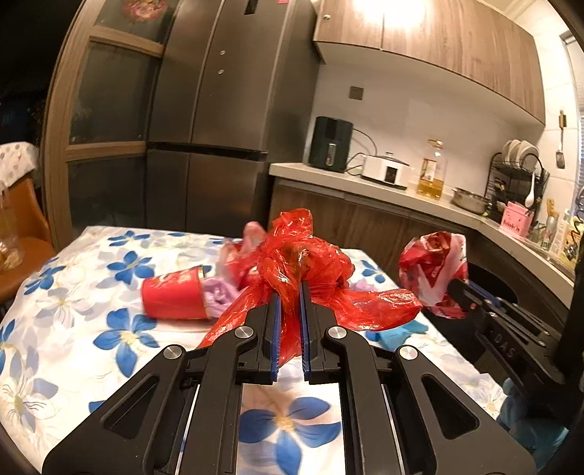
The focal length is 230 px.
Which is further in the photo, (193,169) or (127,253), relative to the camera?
(193,169)

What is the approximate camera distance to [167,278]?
24.4 centimetres

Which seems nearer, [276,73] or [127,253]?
[127,253]

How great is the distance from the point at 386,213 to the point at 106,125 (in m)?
1.417

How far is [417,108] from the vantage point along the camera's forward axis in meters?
1.156

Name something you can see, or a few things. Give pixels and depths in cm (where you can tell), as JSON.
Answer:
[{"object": "dish rack", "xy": [517, 172]}, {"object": "crumpled red plastic bag", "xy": [305, 256], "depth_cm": 12.6}, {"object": "red paper cup", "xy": [174, 297], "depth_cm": 23.5}, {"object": "flowered tablecloth", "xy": [66, 332]}, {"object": "wrapper", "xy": [433, 267], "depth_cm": 17.3}, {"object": "chair", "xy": [13, 233]}]

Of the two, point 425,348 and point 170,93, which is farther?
point 170,93

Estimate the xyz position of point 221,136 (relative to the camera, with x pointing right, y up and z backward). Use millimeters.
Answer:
(-295, 419, -866)

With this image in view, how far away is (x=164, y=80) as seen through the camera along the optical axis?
0.854 m

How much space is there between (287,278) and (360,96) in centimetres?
152.3

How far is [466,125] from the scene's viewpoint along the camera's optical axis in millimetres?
1075

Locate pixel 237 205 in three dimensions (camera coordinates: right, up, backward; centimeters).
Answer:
(-22.8, 13.6, -94.8)

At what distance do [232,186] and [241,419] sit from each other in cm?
87.6

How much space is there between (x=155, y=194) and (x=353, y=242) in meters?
1.039

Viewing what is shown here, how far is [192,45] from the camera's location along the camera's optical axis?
0.753m

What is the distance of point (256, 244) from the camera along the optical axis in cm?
33.2

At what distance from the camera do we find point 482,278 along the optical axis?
0.449 metres

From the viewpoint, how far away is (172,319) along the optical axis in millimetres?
256
